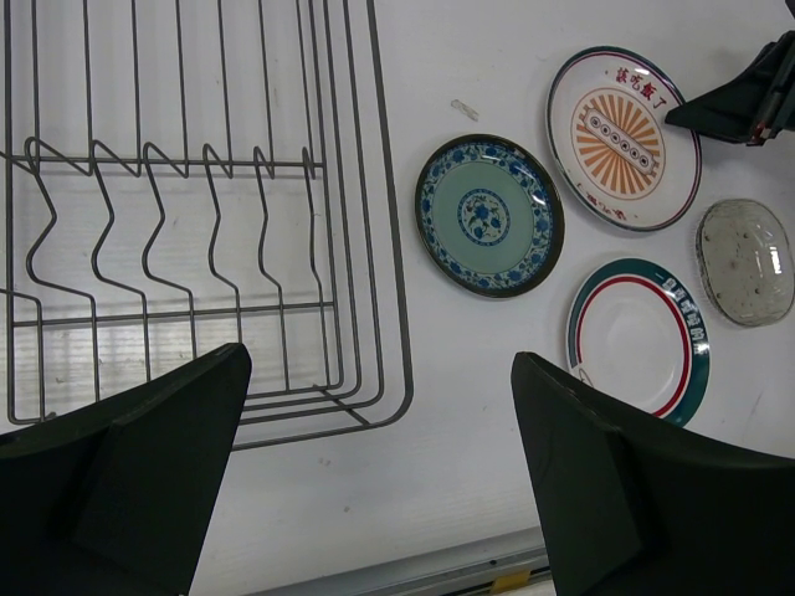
What is the current distance between the fingertips and the dish rack @ 196,174 (centimeters)?
Answer:
28.7 cm
What's the forward offset of the small teal-patterned plate @ 490,211 from the fingertips along the tool axis (centimeters)?
Answer:
26.8 cm
State the lateral offset of the small teal-patterned plate @ 490,211 with respect to the gripper tips. In centimeters, please.
Answer:
8.9 cm right
